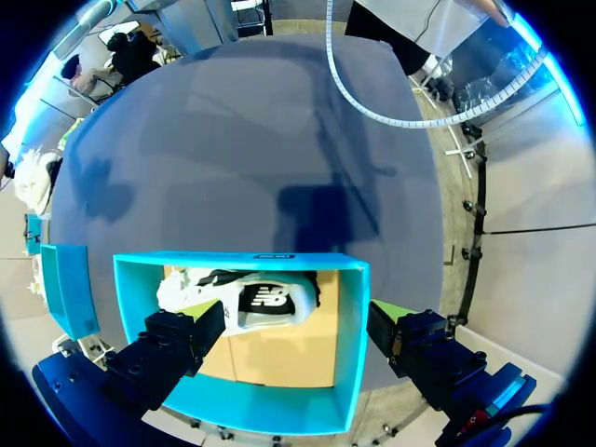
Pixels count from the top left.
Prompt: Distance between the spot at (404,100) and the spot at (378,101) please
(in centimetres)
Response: roughly 8.1 cm

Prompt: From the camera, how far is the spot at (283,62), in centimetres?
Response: roughly 37.3 cm

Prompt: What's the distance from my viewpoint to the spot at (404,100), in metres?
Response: roughly 0.357 m

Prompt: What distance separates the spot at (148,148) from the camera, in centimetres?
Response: roughly 37.0 cm

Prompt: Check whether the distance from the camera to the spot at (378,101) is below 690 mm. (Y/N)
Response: Y

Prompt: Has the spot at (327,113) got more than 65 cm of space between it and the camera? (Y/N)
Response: N

